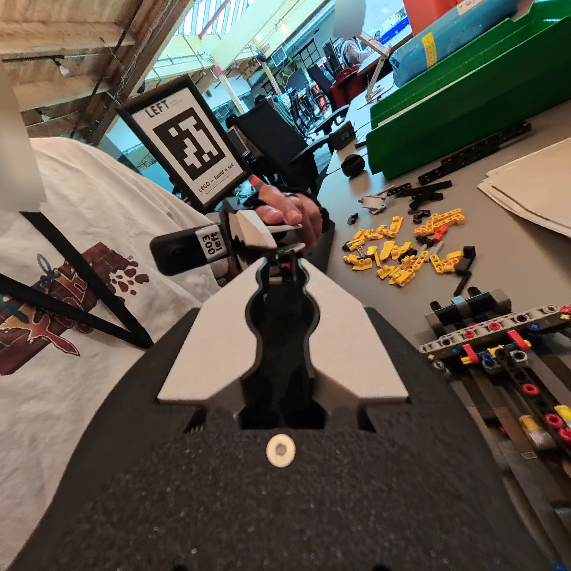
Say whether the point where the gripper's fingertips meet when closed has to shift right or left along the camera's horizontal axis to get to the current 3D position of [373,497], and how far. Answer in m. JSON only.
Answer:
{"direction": "right", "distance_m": 0.017}

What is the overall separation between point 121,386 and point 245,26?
730.5 cm

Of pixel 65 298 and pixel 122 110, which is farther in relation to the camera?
pixel 122 110

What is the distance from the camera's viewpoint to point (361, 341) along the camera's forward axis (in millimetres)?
80

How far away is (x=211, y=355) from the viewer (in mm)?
75

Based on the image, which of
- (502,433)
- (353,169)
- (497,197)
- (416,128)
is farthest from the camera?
(353,169)

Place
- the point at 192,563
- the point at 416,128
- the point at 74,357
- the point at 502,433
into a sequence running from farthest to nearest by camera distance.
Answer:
1. the point at 416,128
2. the point at 74,357
3. the point at 502,433
4. the point at 192,563

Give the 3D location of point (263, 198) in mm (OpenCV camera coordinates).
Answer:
(-21, -84, 233)

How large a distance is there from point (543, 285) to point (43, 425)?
1.403 feet

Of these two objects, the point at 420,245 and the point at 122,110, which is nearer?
the point at 420,245

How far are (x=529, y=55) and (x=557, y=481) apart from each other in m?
0.48

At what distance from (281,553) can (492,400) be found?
0.19 meters

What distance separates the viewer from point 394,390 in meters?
0.07

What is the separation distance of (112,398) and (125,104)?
2.579 ft

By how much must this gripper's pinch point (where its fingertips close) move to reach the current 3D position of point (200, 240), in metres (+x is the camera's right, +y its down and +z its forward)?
(-0.099, -0.038, 0.129)

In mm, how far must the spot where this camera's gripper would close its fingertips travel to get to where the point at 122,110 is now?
718

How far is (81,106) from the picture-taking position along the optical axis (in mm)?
4658

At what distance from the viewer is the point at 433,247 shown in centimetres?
28.6

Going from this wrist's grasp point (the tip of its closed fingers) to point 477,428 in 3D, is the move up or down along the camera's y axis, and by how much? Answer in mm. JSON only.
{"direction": "down", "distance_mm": 49}

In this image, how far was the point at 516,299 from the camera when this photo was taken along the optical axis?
0.20 m

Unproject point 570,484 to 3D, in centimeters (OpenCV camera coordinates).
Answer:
(14.7, 10.2, 12.3)

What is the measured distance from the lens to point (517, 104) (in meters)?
0.35

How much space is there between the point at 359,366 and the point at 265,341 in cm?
25.2

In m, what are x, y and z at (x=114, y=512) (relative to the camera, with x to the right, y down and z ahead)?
(-0.030, 0.040, 0.042)

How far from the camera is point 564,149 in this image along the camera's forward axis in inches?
11.05

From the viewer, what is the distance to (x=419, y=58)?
86.8cm

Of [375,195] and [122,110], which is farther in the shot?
[122,110]
